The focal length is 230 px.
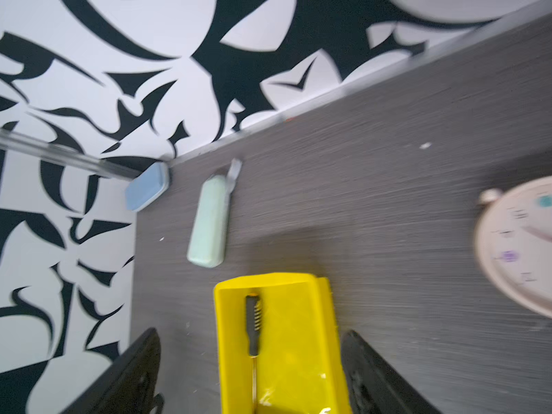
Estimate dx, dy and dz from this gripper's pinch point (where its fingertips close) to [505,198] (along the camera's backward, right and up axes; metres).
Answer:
(-0.161, 0.237, 0.058)

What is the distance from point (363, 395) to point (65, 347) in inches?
29.92

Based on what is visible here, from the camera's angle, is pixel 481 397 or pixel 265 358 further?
pixel 265 358

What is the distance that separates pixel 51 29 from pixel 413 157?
51.3 cm

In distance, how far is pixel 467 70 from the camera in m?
0.323

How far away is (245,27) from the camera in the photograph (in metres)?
0.303

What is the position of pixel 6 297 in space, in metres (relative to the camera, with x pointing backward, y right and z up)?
(-0.449, -0.590, -0.186)

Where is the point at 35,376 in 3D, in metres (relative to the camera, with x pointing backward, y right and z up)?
(-0.478, -0.554, -0.364)

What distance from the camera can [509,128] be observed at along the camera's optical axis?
11.55 inches

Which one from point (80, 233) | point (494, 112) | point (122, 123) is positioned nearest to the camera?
point (494, 112)

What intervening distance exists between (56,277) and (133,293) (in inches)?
7.83

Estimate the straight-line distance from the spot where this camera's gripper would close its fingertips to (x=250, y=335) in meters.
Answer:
0.329

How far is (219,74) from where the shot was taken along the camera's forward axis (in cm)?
37.4

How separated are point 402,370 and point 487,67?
1.210 ft

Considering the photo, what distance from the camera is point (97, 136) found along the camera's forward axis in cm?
51.3

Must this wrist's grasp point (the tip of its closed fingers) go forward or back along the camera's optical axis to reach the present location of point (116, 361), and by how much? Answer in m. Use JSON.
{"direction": "back", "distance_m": 0.021}

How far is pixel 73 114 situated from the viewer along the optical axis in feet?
1.431

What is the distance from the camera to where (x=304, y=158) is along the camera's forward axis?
0.423 meters

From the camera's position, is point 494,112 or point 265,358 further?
point 265,358

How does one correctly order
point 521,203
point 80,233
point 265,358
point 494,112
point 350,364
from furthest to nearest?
point 80,233 > point 265,358 > point 494,112 > point 521,203 > point 350,364

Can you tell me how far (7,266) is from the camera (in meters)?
0.454

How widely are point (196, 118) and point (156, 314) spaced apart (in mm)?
481

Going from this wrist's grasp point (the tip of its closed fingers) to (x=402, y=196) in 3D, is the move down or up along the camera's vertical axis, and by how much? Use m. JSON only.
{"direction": "up", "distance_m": 0.064}

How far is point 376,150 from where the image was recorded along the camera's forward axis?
1.192ft

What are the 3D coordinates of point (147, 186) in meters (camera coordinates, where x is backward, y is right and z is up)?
(-0.603, -0.354, 0.051)

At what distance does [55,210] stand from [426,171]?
77.8 cm

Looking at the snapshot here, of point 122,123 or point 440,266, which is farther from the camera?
point 122,123
